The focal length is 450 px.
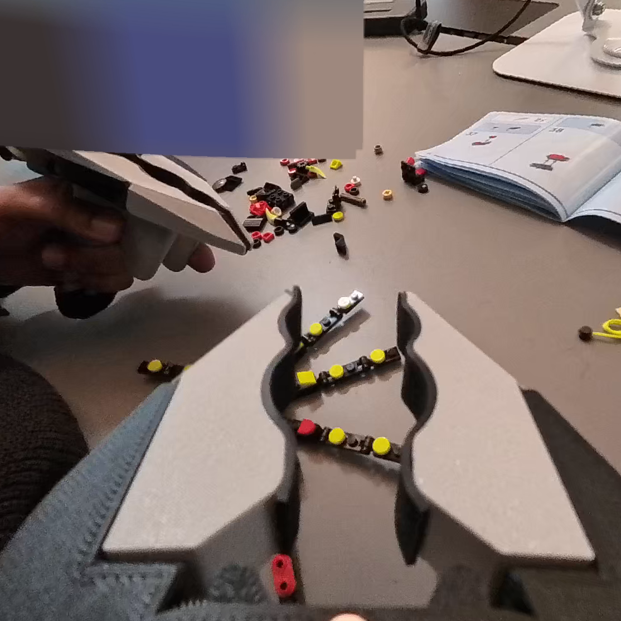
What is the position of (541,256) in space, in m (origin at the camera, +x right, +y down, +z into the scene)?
(0.146, -0.033, 0.271)

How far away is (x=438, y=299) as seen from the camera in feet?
0.886

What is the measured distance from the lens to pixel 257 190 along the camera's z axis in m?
0.408

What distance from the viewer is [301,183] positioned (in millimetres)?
399

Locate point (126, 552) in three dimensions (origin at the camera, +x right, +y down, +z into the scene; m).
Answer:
(-0.025, 0.034, 0.064)

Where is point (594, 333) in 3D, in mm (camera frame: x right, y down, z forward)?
(149, 12, 221)

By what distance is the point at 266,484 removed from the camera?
0.072m

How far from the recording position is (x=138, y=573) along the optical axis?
0.200 feet

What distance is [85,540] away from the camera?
0.215 feet

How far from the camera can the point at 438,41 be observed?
0.543m

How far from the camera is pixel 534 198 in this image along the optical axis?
0.963ft

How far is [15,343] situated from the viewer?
1.177 feet
